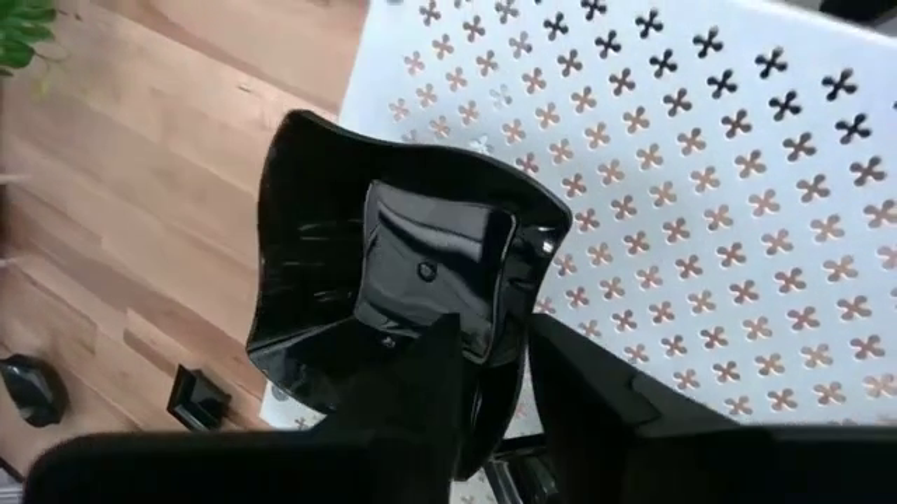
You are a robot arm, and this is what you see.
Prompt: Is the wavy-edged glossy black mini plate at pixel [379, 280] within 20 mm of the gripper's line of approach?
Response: No

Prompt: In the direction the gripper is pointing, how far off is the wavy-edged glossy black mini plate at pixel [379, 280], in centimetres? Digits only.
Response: 2.7

